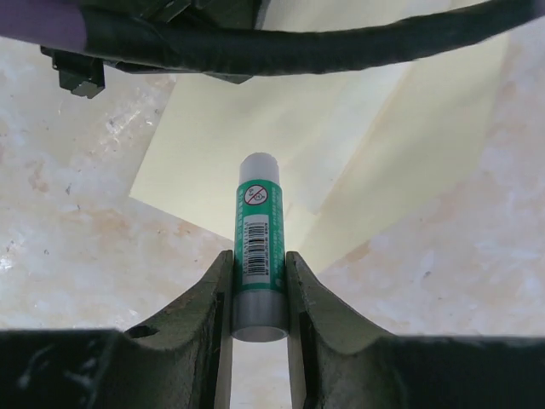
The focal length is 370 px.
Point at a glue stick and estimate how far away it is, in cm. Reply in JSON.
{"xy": [258, 279], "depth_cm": 12.7}
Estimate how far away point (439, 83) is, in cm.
21.0
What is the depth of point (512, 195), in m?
0.243
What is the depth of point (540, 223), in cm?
25.3
